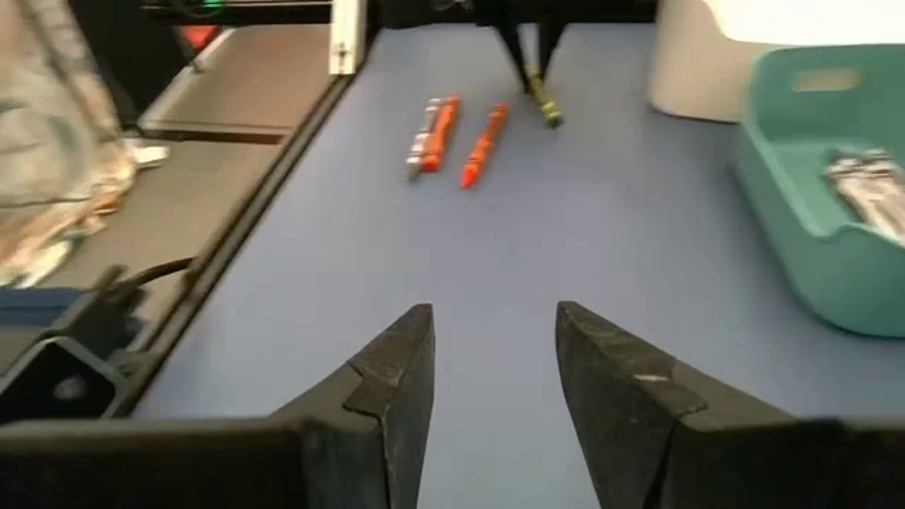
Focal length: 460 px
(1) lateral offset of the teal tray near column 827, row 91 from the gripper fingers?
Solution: Right 0.200 m
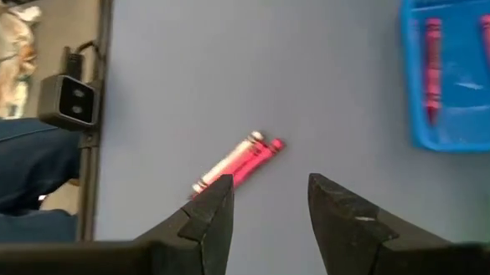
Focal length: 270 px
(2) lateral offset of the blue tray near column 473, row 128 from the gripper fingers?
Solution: Right 0.159 m
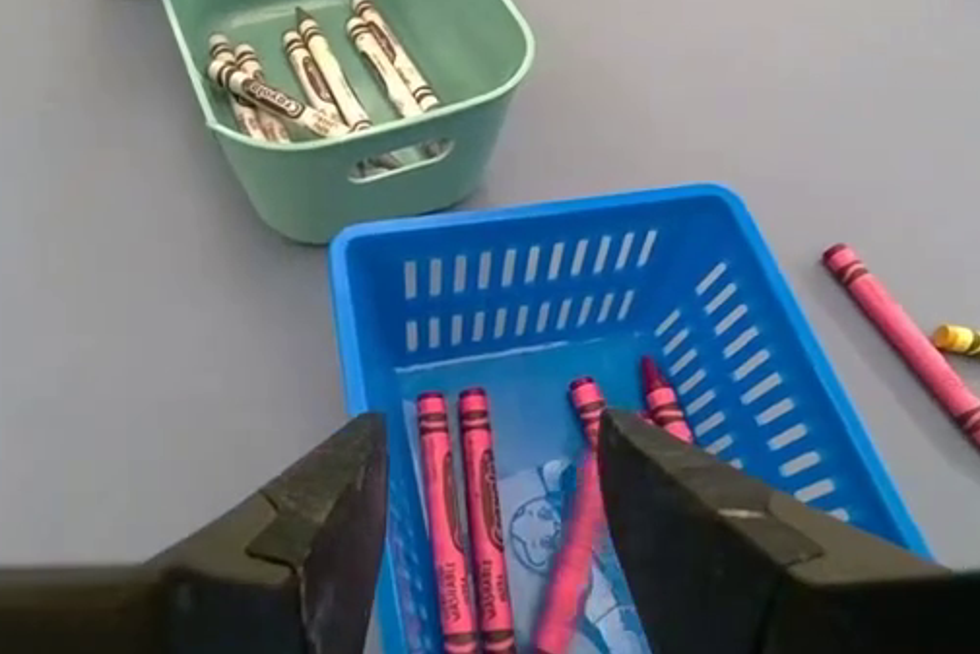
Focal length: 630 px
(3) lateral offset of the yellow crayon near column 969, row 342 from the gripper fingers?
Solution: Right 0.170 m
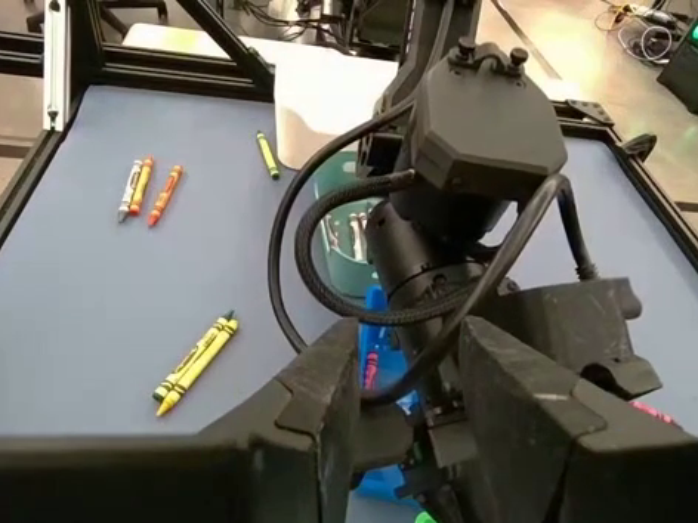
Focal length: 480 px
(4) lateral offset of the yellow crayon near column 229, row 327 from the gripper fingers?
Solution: Left 0.118 m
